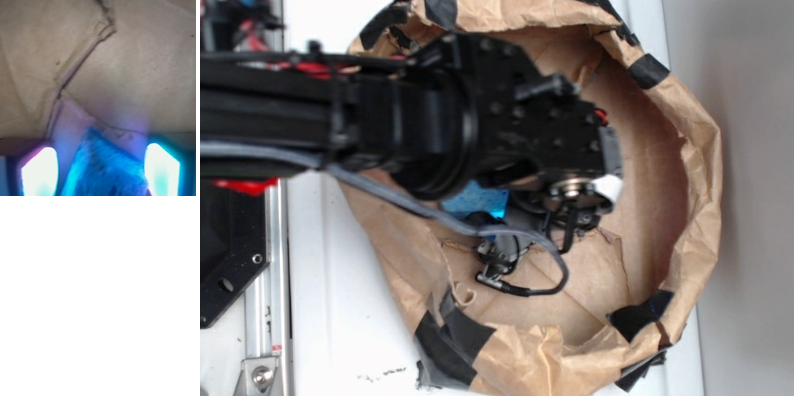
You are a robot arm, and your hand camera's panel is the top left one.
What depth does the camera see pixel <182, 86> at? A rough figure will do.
Approximately 0.08 meters.
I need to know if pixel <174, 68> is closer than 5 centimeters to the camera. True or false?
False.
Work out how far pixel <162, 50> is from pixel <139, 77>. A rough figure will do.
Close to 0.02 meters.
